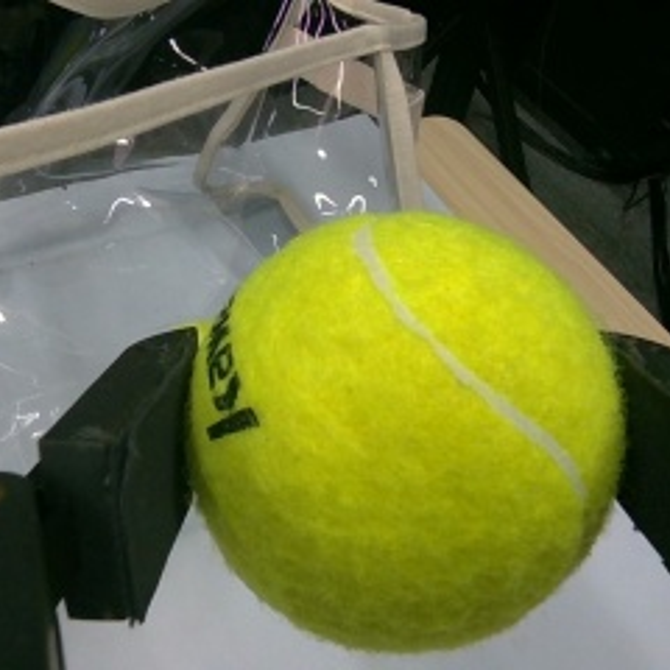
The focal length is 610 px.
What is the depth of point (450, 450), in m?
0.070
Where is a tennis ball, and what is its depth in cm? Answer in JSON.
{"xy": [406, 400], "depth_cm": 7.1}
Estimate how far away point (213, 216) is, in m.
0.419
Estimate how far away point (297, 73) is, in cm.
21.7
